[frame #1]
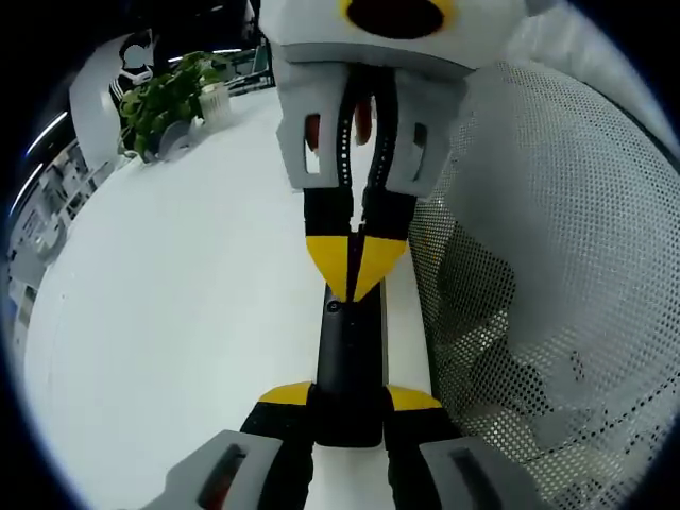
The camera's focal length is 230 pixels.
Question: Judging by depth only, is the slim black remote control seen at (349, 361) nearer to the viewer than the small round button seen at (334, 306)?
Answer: yep

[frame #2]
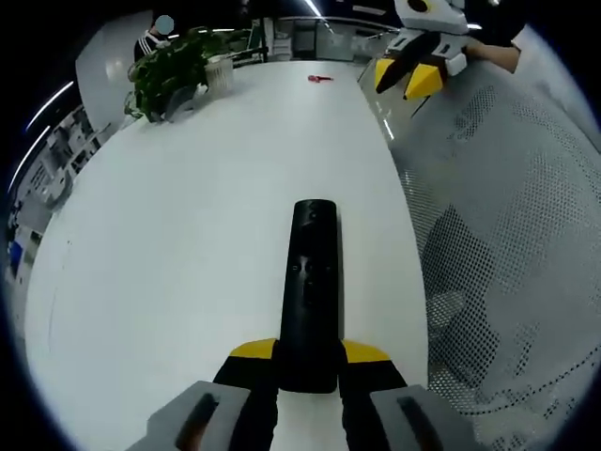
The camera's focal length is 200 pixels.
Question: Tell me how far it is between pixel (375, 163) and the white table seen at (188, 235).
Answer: The estimated distance from the white table seen at (188, 235) to pixel (375, 163) is 23.4 cm.

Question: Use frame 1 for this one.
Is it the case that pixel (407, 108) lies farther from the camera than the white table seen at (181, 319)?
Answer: nope

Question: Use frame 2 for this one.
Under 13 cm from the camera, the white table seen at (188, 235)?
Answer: nope

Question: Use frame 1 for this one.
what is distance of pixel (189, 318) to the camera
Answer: The estimated depth of pixel (189, 318) from the camera is 14.4 cm.

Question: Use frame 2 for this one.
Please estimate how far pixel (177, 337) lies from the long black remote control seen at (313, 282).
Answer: The Euclidean distance from pixel (177, 337) to the long black remote control seen at (313, 282) measures 12.1 cm.

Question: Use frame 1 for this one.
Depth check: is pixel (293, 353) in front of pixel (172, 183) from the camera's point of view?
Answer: yep

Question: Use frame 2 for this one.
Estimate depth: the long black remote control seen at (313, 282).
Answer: By my estimate, the long black remote control seen at (313, 282) is 13.0 cm from the camera.

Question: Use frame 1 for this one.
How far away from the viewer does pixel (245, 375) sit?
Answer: The estimated depth of pixel (245, 375) from the camera is 12.4 cm.

